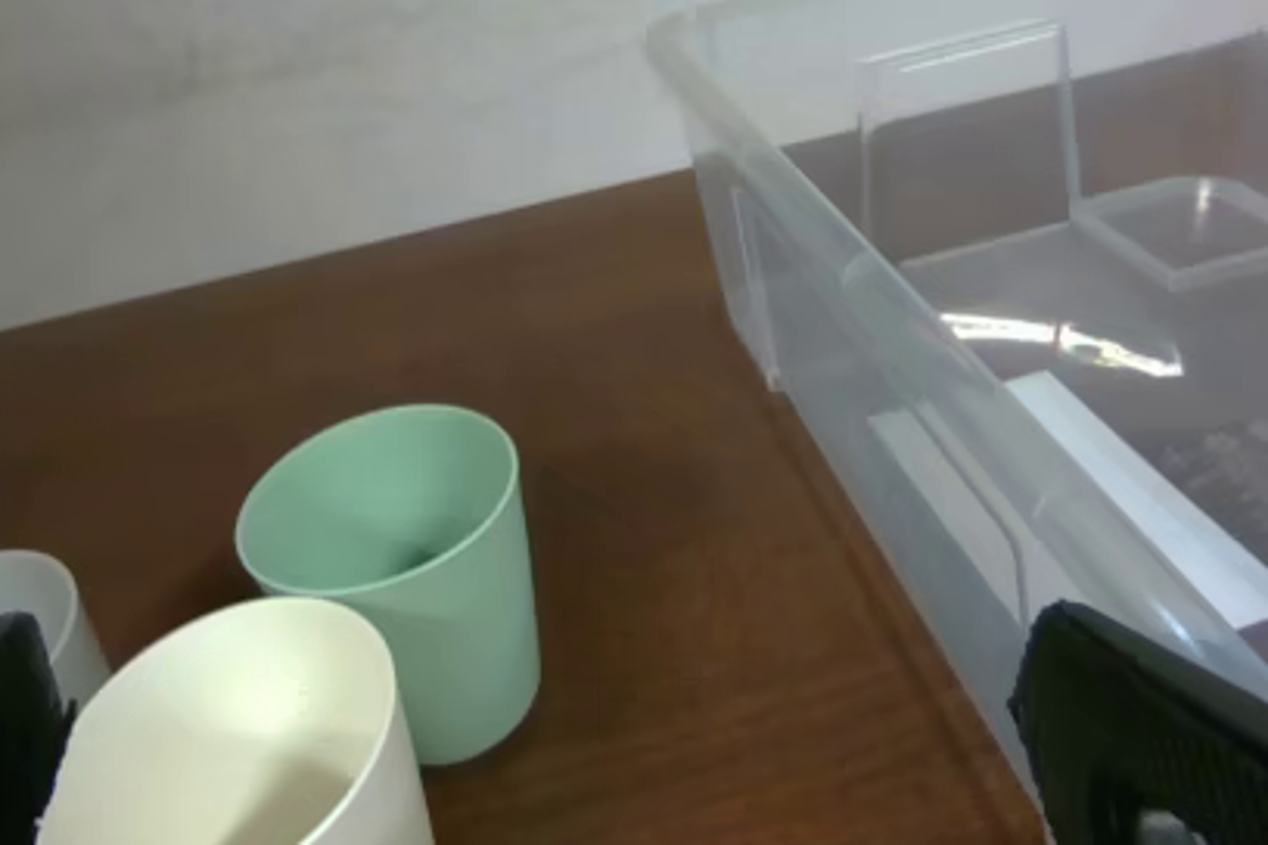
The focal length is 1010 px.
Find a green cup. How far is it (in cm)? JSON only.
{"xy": [383, 520], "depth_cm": 32.1}
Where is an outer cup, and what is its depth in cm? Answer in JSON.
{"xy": [240, 756], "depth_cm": 25.5}
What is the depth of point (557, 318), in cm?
50.8
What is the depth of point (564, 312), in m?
0.512
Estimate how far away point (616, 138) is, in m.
0.621
